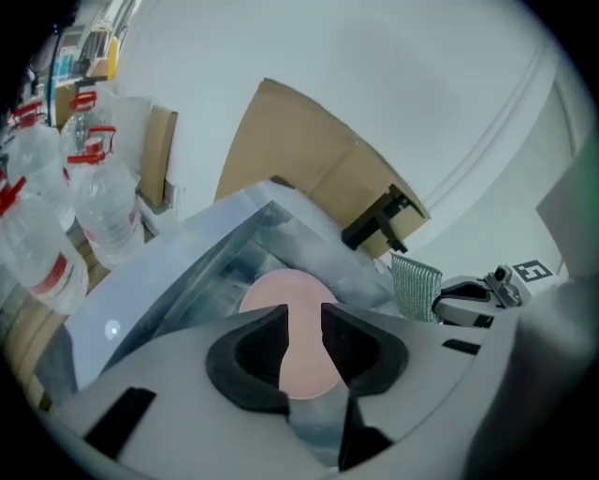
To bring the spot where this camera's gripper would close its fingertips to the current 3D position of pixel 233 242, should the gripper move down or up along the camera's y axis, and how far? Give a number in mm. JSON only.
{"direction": "up", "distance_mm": 47}

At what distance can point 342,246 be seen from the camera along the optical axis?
31.2 centimetres

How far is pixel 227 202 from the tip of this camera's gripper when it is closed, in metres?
0.17

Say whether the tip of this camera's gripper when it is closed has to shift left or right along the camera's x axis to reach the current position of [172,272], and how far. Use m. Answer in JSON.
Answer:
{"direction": "left", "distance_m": 0.121}

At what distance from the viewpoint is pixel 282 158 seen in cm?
35.1

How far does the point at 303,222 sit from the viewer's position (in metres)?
0.28

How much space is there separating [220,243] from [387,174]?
38.0 centimetres

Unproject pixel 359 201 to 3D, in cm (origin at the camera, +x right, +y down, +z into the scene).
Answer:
(15.7, -9.8, 35.6)

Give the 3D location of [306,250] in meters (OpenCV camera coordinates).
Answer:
(0.012, 0.029, 0.314)

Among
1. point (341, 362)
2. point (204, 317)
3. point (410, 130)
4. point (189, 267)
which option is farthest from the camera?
point (410, 130)

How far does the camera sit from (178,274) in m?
0.10

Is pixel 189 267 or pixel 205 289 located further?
pixel 205 289

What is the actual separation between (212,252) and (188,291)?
0.06 m

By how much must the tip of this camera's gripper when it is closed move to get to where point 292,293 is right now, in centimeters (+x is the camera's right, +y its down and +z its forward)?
(-2.7, 7.2, 19.3)

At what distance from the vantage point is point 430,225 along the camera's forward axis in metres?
0.34

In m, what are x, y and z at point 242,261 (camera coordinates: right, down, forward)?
(-0.126, 0.050, 0.290)

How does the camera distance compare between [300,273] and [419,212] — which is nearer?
[419,212]

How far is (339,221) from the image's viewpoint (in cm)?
39.4

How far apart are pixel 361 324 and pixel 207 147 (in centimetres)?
60.7

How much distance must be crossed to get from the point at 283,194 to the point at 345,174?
16.8 cm

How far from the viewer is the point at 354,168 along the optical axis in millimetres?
319

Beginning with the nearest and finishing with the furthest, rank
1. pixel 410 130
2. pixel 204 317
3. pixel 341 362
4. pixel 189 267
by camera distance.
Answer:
pixel 341 362 → pixel 189 267 → pixel 204 317 → pixel 410 130

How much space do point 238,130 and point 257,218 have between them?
310 millimetres

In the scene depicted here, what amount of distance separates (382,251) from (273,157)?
42.6cm

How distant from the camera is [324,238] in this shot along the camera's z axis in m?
0.29

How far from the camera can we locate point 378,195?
0.34m

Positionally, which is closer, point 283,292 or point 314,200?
point 283,292
